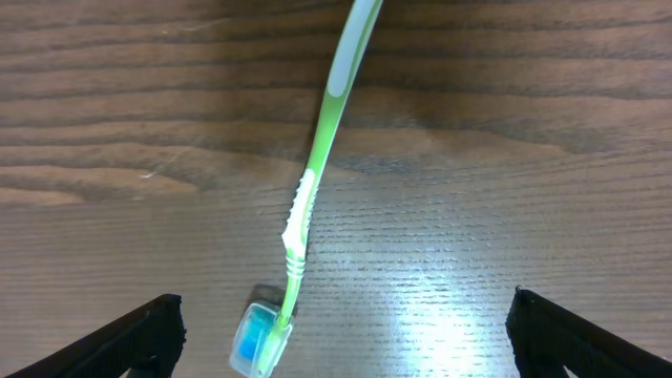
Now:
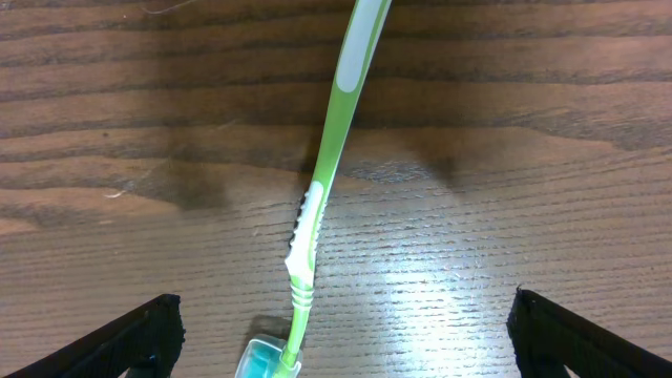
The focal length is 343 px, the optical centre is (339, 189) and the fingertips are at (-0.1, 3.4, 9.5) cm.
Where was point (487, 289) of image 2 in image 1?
[455, 271]
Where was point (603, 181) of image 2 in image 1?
[554, 179]
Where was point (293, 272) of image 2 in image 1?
[288, 245]
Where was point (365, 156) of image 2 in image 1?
[352, 151]
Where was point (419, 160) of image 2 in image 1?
[397, 155]
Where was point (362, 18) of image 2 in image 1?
[348, 38]
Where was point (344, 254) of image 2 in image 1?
[332, 234]
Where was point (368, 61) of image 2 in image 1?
[353, 72]
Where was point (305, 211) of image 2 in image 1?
[298, 195]
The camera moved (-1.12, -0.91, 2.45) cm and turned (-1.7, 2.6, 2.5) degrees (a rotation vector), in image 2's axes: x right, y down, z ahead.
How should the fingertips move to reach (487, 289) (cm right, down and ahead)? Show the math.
Same point in image 1: (455, 271)
Lens distortion: small
With the camera's turn undone = (455, 271) rotated by (1.7, -2.6, -2.5) degrees = (440, 255)
Shift in x = 440 - 487 = -47 px
Pixels from centre = 440 - 339 = 101 px
Depth = (focal length * move right - pixels from centre * move ahead) / shift = (343 * (-1.12) - 101 * 2.45) / (-47) = (-384.16 - 247.45) / (-47) = -631.61 / (-47) = 13.4 cm
Right of the camera = (x - centre x) * depth / focal length = (487 - 339) * 13.4 / 343 = 5.8 cm
Down from the camera = (y - centre y) * depth / focal length = (289 - 189) * 13.4 / 343 = 3.9 cm
Offset = (right, down, depth) - fingertips = (5.8, 3.9, 13.4) - (-0.1, 3.4, 9.5) = (5.9, 0.5, 3.9) cm
Between the fingers? no
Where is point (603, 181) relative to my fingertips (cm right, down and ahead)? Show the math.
Same point in image 1: (554, 179)
Lens distortion: small
With the camera's turn undone = (554, 179) rotated by (1.7, -2.6, -2.5) degrees = (532, 160)
Shift in x = 532 - 603 = -71 px
Pixels from centre = 532 - 339 = 193 px
Depth = (focal length * move right - pixels from centre * move ahead) / shift = (343 * (-1.12) - 193 * 2.45) / (-71) = (-384.16 - 472.85) / (-71) = -857.01 / (-71) = 12.1 cm
Right of the camera ~ 9.5 cm
Down from the camera ~ -0.3 cm
Offset = (right, down, depth) - fingertips = (9.5, -0.3, 12.1) - (-0.1, 3.4, 9.5) = (9.6, -3.7, 2.6) cm
Between the fingers? no
